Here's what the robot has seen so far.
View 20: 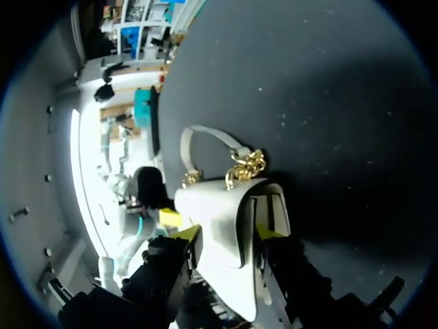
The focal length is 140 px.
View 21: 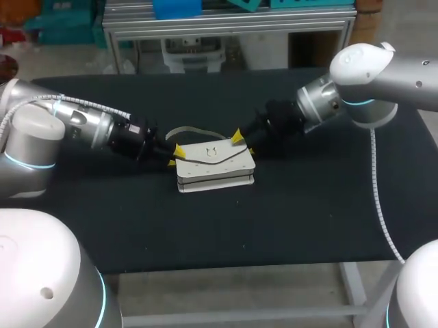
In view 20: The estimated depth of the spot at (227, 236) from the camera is 102 mm.
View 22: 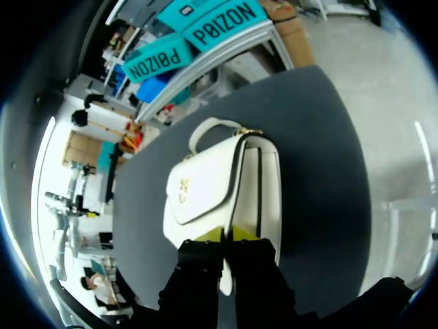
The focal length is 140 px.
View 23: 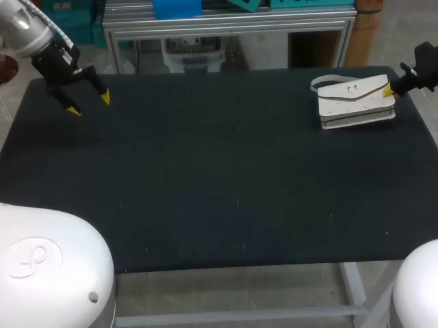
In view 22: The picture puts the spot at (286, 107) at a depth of 205 mm.
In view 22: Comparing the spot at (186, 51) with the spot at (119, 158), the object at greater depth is the spot at (119, 158).
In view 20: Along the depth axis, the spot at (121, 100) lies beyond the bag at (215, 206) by 2119 mm.
